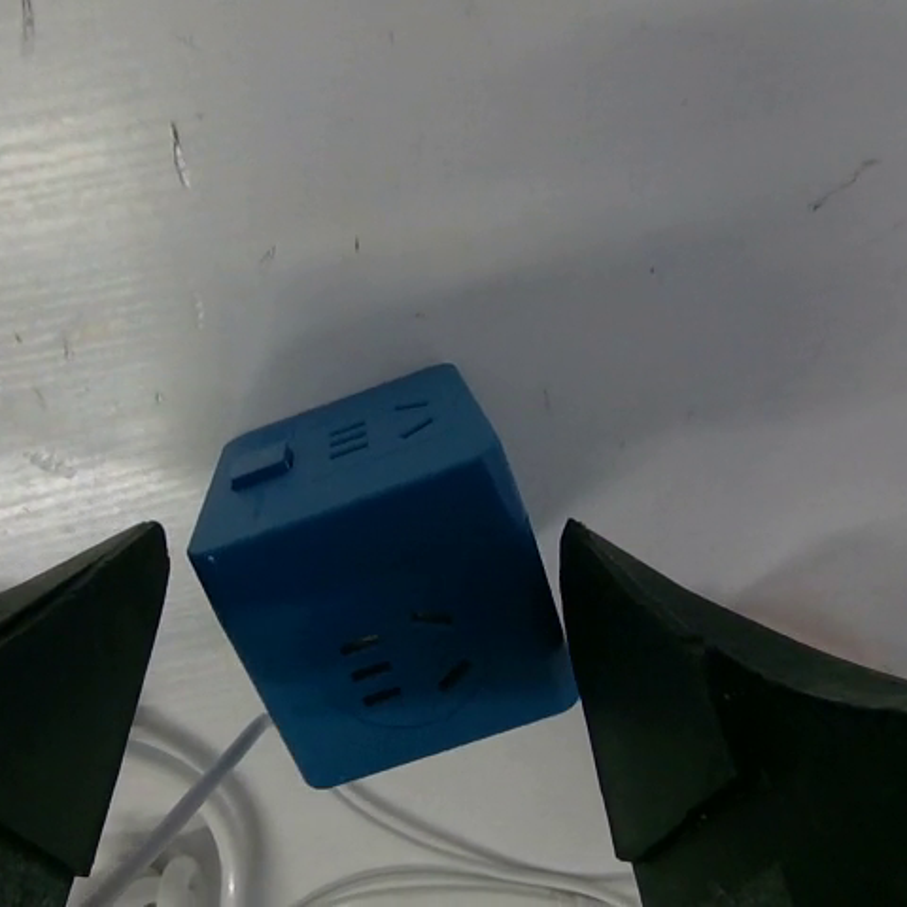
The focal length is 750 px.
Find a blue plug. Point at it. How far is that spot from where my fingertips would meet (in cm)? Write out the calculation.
Where the fingertips would meet: at (358, 542), depth ≈ 14.9 cm
Blue plug: at (363, 552), depth ≈ 12.8 cm
Forward = object depth − fingertip depth = 12.8 − 14.9 = -2.1 cm
Right of the fingertips ≈ 0.2 cm
Down from the fingertips ≈ -0.1 cm
Distance = √(forward² + right² + down²) = √((-2.1)² + 0.2² + (-0.1)²) = 2.1 cm
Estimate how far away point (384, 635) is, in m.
0.134
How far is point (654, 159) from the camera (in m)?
0.166
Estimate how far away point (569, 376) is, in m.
0.184
